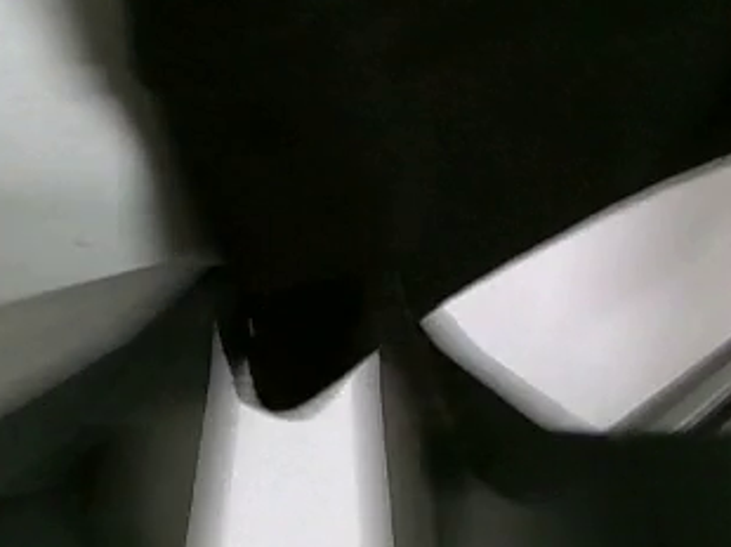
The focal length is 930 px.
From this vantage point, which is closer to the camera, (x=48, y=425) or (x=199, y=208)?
(x=48, y=425)

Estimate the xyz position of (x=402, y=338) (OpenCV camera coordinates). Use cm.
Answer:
(0.4, 0.7, 11.2)

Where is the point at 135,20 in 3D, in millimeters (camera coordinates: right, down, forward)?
(-29, -32, 112)

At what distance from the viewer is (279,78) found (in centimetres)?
13.2

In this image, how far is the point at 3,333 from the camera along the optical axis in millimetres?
123

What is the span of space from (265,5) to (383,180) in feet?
0.14

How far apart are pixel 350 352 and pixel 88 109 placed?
7.4 centimetres

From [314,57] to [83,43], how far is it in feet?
0.12

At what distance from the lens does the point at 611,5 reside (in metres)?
0.18

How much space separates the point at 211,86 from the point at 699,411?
39.2 cm

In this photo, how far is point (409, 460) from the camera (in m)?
0.08

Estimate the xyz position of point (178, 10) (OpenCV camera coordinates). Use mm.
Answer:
(-24, -34, 115)

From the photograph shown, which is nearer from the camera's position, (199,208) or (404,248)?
(199,208)

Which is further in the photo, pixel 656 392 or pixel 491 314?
pixel 656 392

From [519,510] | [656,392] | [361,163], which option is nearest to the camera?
[519,510]

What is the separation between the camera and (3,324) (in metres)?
0.12

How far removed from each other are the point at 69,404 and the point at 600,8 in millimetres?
137

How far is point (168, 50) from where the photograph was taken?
118 mm

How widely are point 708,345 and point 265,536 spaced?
28.8 centimetres

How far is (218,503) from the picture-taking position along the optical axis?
18.2 centimetres

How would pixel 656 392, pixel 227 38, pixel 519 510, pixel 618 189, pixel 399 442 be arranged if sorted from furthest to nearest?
1. pixel 656 392
2. pixel 618 189
3. pixel 227 38
4. pixel 399 442
5. pixel 519 510

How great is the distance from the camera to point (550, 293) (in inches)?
10.26

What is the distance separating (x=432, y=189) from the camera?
0.17 m
